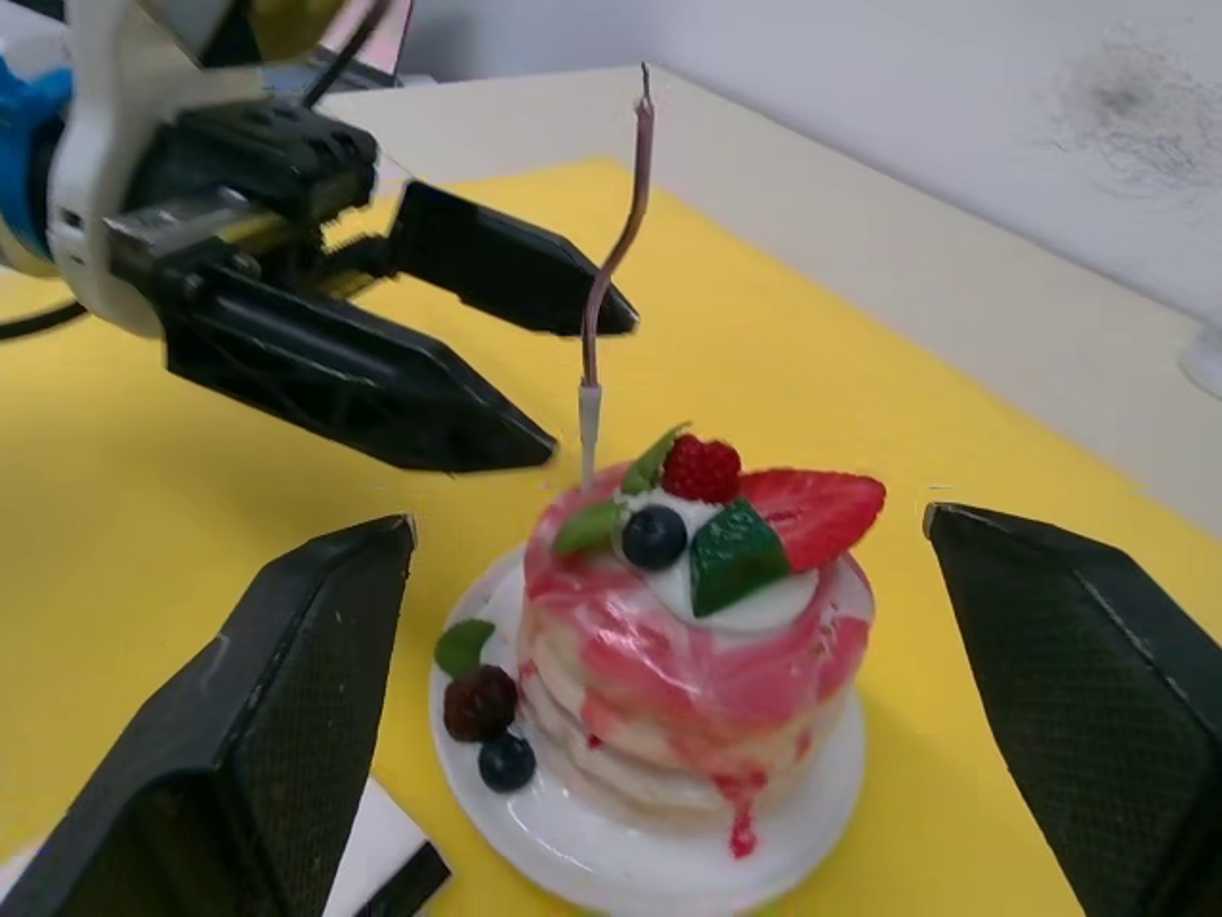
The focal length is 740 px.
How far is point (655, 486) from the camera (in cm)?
17.5
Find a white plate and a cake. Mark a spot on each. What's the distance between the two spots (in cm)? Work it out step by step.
White plate: at (604, 864), depth ≈ 17.3 cm
Cake: at (697, 602), depth ≈ 15.4 cm
Gap across the image ≈ 6.8 cm
Depth gap = 17.3 - 15.4 = 1.9 cm
Straight-line distance = √(gap across the image² + depth gap²) = √(6.8² + 1.9²) = 7.1 cm
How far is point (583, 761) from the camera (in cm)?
17.5
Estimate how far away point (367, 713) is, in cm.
8.4
